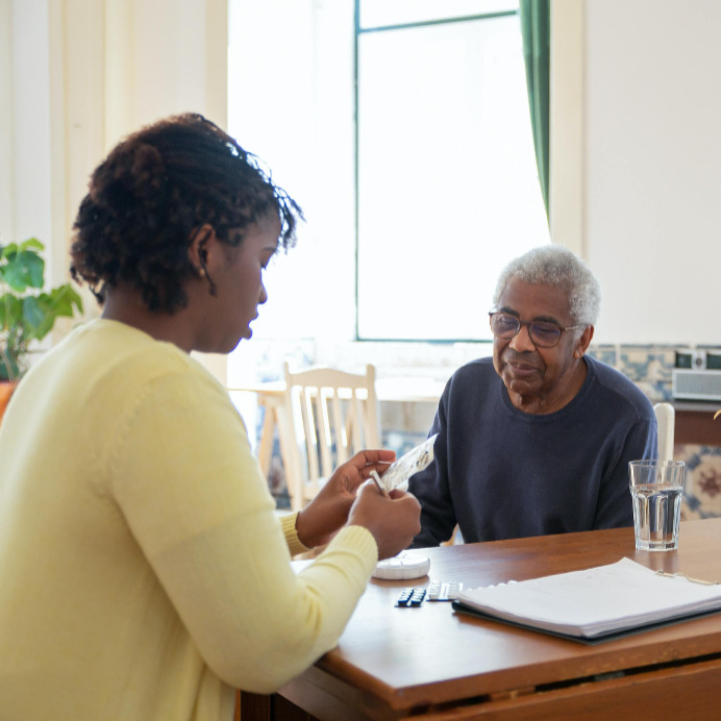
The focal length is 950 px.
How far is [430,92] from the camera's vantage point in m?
5.36

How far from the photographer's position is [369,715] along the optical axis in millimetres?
942

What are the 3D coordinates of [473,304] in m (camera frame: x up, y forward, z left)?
(0.31, 5.30, -0.63)

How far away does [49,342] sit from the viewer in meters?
4.18

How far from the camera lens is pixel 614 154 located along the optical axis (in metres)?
3.92

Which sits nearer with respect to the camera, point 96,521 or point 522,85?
point 96,521

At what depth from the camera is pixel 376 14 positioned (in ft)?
18.1

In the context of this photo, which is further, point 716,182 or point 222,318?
point 716,182

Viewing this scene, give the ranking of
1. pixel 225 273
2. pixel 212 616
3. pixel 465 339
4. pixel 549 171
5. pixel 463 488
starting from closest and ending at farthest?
1. pixel 212 616
2. pixel 225 273
3. pixel 463 488
4. pixel 549 171
5. pixel 465 339

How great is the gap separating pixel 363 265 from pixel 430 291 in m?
0.47

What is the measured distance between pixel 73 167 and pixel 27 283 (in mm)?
647

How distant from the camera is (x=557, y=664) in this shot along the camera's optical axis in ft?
3.21

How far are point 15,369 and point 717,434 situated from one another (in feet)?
8.79

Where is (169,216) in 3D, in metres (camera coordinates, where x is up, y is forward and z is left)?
(0.15, 0.98, 0.20)

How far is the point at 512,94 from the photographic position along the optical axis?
5.09 m

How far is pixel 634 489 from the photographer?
153 cm

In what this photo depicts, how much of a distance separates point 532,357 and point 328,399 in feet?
7.86

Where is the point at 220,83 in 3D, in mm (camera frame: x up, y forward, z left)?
(1192, 4109, 604)

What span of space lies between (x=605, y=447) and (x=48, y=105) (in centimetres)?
316

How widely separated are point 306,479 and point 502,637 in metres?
2.98

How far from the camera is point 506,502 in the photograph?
188 centimetres

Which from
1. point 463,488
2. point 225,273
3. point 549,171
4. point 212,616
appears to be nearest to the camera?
point 212,616

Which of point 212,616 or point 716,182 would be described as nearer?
point 212,616
